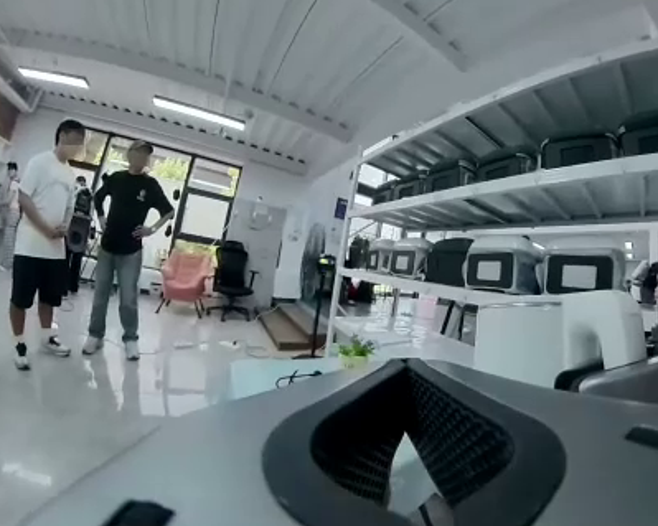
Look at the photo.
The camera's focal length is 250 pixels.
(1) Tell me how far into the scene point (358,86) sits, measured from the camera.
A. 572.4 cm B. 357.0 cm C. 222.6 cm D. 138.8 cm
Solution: C
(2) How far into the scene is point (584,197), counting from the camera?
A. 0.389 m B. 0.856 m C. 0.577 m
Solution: C
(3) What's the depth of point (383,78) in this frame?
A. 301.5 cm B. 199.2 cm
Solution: B
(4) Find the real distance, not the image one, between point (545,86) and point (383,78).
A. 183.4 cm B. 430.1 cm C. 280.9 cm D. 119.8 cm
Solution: A
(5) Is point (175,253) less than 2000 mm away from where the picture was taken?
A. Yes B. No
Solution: B
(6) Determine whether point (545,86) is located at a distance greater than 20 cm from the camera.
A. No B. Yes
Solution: B
